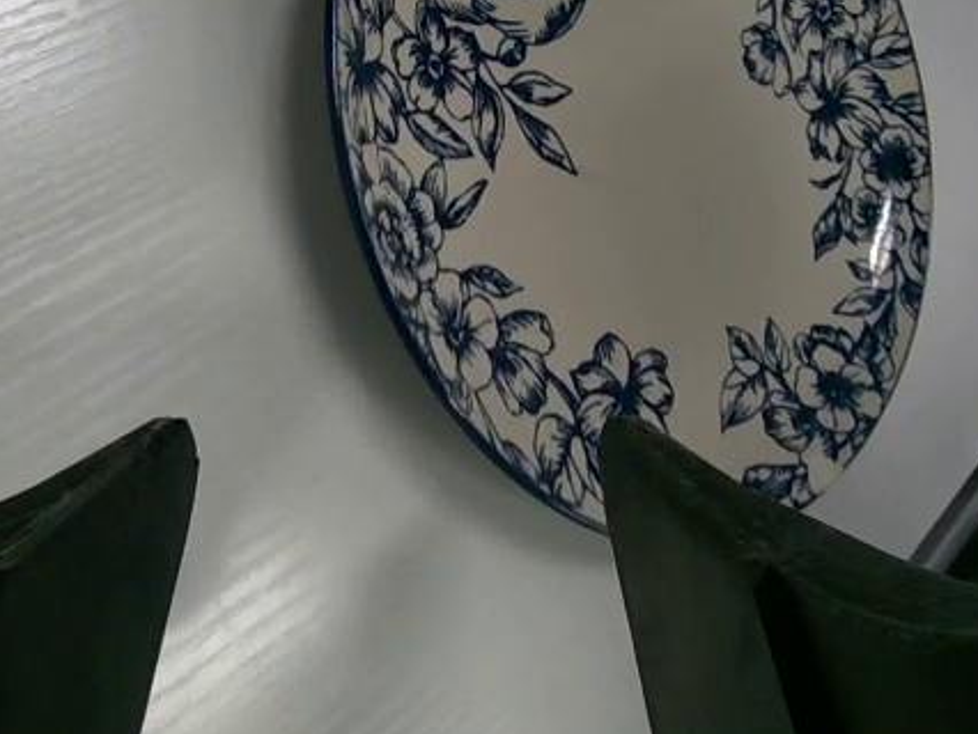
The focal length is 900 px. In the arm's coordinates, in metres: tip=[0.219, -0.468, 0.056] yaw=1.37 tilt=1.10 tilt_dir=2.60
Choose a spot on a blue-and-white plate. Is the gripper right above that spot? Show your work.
Blue-and-white plate: at (630, 111)
Where the gripper would land: (285, 434)
Error right in the image ≈ 0.092 m
Error up in the image ≈ 0.083 m
Image right, in the arm's axes = (cos(yaw), sin(yaw)) = (cos(1.37), sin(1.37)) = (0.199, 0.980)
Image up, in the arm's axes = (-sin(yaw), cos(yaw)) = (-0.980, 0.199)
Move = error right × image right + error up × image up = 0.092 × (0.199, 0.980) + 0.083 × (-0.980, 0.199) = (-0.063, 0.107) m
Goal = tip + move = (0.219, -0.468) + (-0.063, 0.107) = (0.156, -0.361) m
Length of the move = √((-0.063)² + 0.107²) = 0.124 m
Lined up (within 0.02 m)? 0.124 ≥ 0.02, so no
